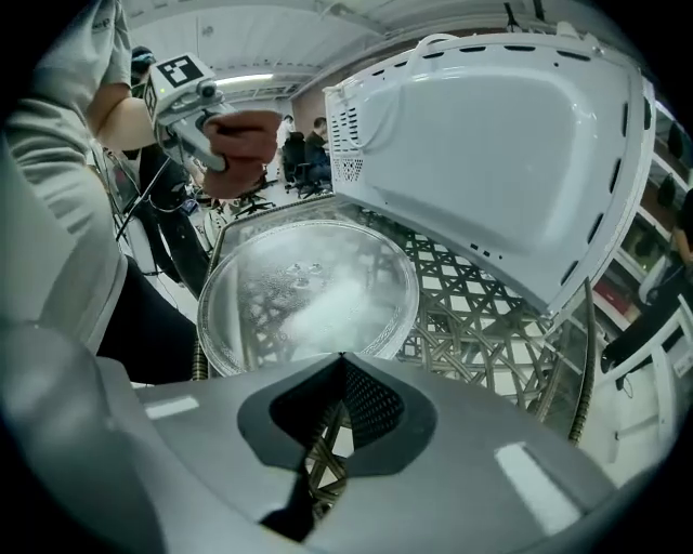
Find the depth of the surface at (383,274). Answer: ~197mm
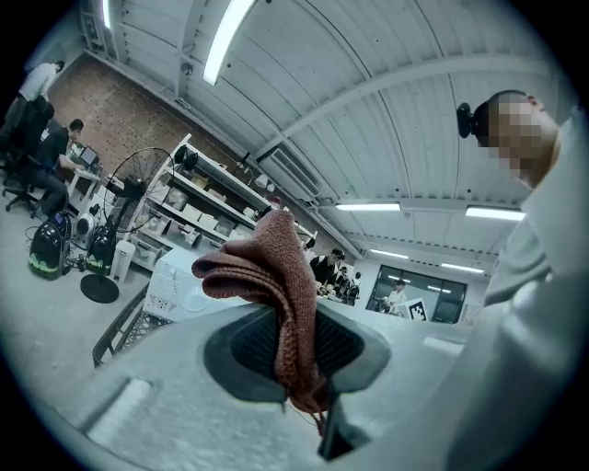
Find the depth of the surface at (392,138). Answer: ~1323mm
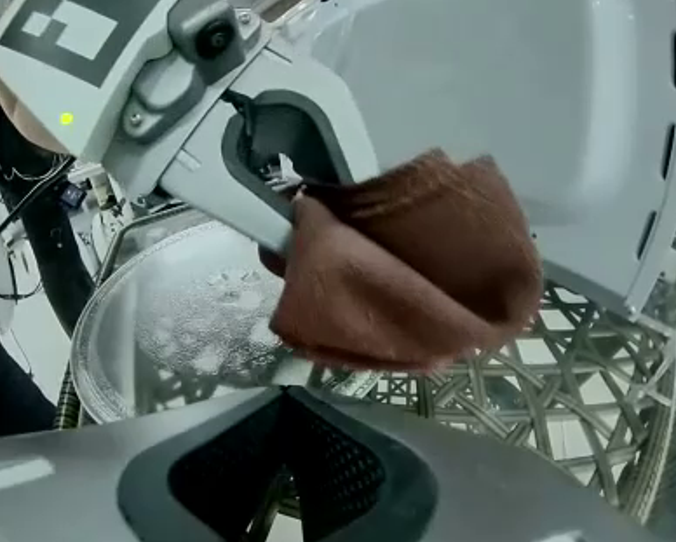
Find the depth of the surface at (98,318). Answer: ~153mm
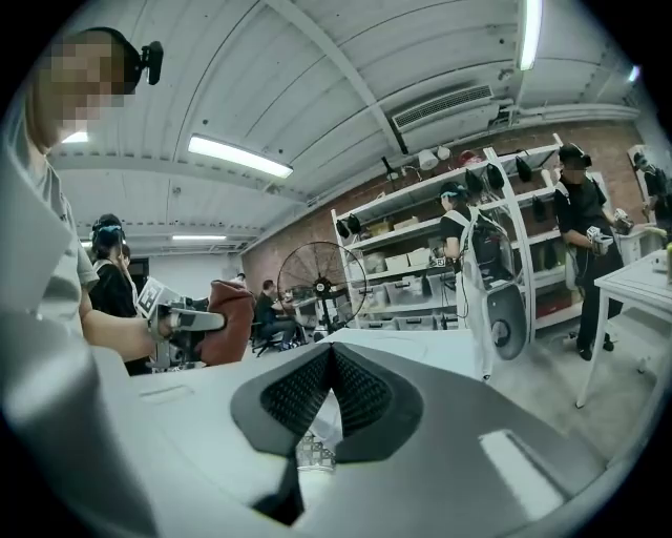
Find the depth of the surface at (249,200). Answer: ~2693mm
